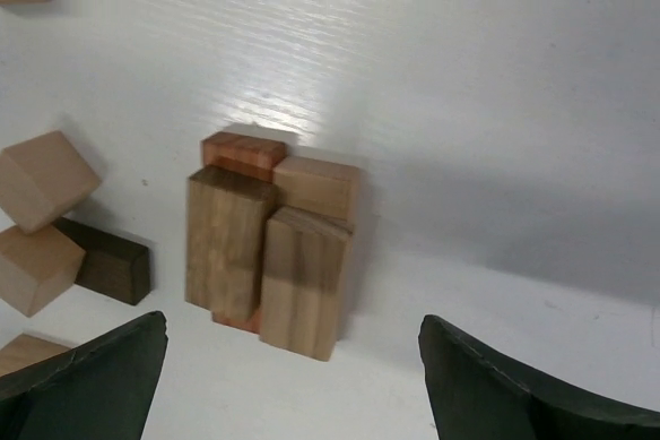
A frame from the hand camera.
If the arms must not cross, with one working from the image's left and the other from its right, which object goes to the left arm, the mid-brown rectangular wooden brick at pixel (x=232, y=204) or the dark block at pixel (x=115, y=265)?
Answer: The dark block.
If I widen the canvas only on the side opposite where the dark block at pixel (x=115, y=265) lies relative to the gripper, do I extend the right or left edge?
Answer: Right.
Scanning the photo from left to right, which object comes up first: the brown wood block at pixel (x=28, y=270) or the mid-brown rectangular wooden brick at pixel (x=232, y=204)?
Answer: The brown wood block.
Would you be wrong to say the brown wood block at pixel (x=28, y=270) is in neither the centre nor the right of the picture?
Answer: No.
